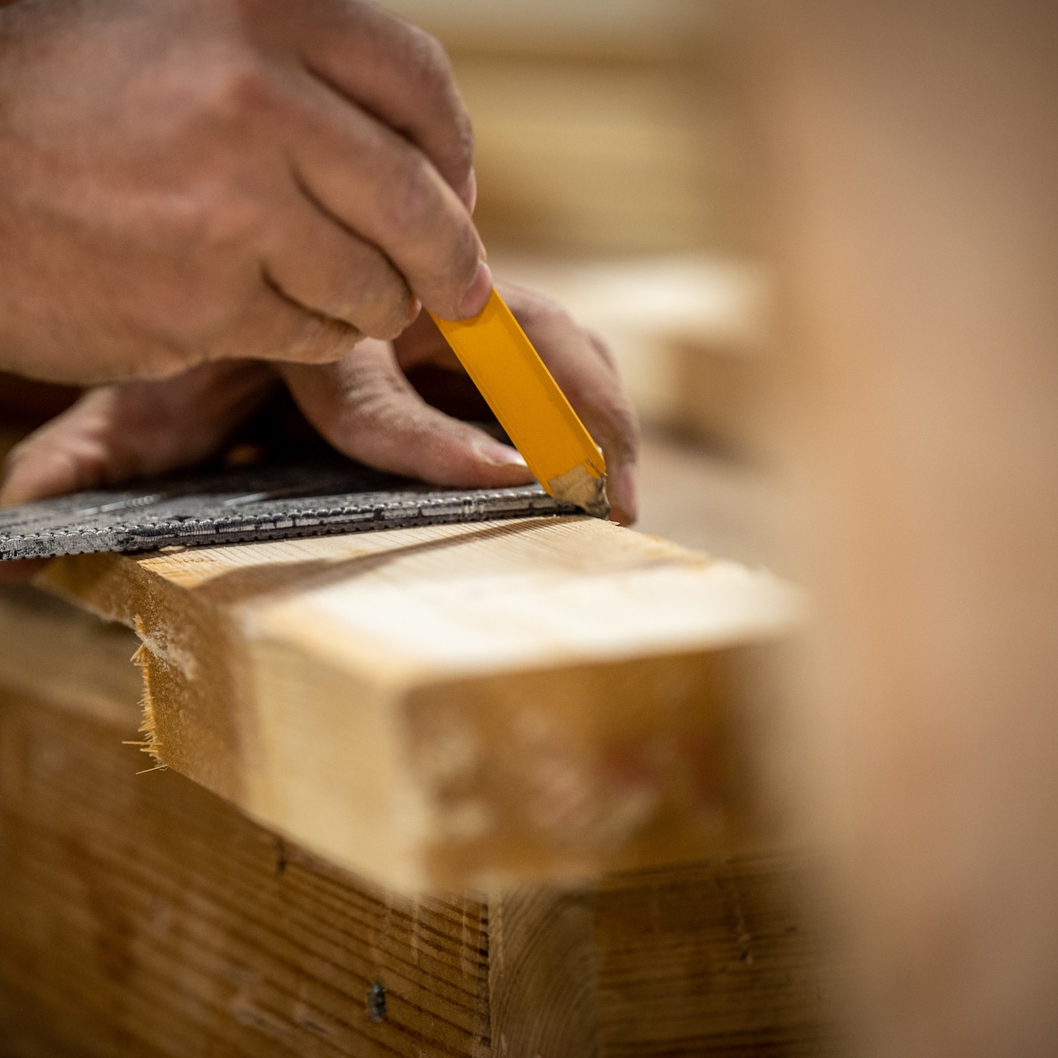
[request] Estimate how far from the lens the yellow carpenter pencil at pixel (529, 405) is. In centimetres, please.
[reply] 32.5
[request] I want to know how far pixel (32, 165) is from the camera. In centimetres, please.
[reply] 29.6
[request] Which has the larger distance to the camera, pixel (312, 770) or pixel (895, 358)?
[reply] pixel (312, 770)
